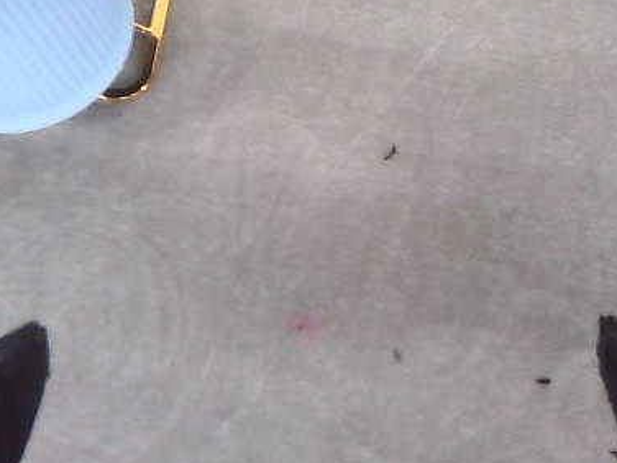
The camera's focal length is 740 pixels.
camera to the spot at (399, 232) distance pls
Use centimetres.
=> 29.2
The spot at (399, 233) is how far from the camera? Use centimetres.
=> 29.2
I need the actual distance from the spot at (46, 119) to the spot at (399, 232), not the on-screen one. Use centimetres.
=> 13.8
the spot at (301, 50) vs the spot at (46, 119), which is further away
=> spot at (301, 50)
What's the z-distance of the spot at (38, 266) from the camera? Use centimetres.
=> 29.7
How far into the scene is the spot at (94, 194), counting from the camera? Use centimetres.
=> 30.3
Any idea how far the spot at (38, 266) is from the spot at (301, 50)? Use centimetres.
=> 13.9
